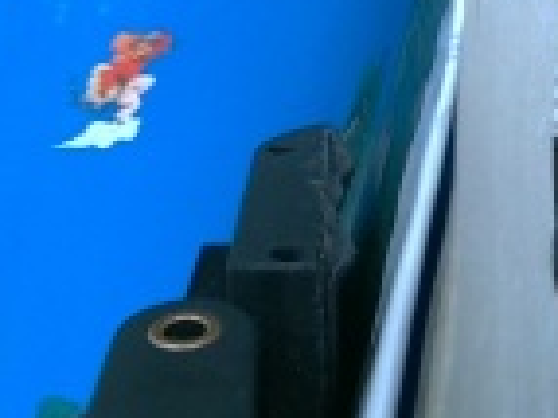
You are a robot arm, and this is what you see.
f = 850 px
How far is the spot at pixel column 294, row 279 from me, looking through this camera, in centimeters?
Roughly 8.0 cm from the viewpoint.

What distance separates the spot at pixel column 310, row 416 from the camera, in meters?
0.083 m or so.

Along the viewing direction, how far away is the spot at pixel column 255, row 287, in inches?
Estimated at 3.2 in.

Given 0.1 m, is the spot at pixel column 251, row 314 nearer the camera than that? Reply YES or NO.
YES

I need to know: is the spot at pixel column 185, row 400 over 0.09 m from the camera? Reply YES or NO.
NO

